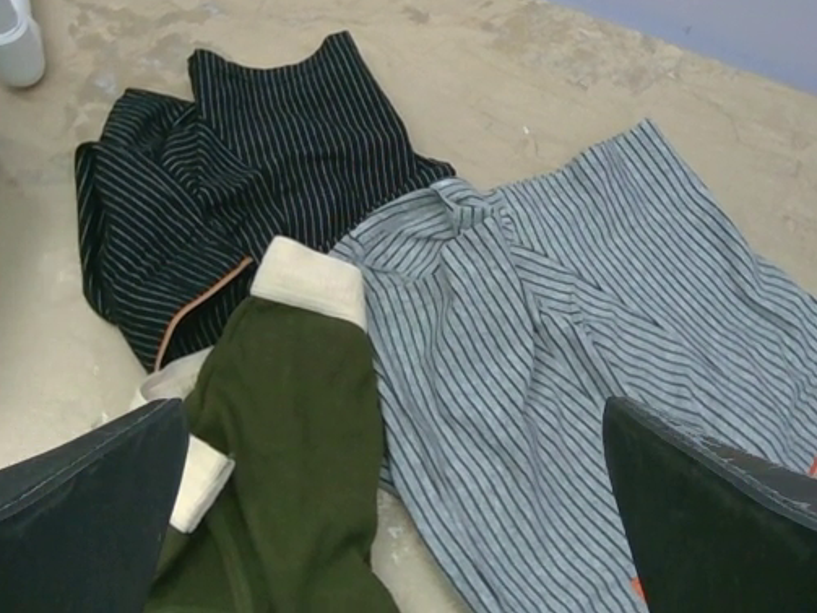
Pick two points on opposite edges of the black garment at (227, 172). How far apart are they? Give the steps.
Actual size ≈ 22.0 cm
Edge pixels: (83, 265), (373, 79)
Size in the image = √((373 − 83)² + (265 − 79)²) = 345 px
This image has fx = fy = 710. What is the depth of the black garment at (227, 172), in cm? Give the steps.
Distance from the camera = focal length × actual size / size in the image = 710 × 22.0 / 345 = 45.3 cm
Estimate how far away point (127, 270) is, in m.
0.38
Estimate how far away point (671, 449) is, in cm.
10.9
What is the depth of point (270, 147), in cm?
45.3
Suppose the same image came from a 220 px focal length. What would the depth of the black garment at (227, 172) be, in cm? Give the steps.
Distance from the camera = focal length × actual size / size in the image = 220 × 22.0 / 345 = 14.0 cm
